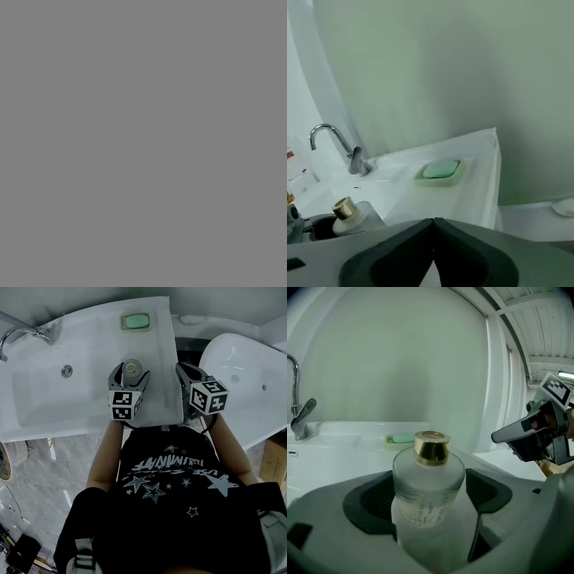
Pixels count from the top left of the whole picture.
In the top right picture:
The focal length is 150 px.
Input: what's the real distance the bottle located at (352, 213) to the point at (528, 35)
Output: Roughly 21.6 inches
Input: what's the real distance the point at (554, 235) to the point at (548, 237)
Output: Roughly 1.0 inches
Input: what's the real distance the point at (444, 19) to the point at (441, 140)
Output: Roughly 16.4 inches
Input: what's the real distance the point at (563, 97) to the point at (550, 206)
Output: Roughly 15.9 inches
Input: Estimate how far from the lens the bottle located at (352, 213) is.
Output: Roughly 6.9 inches
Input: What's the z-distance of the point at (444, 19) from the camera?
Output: Roughly 14.8 inches
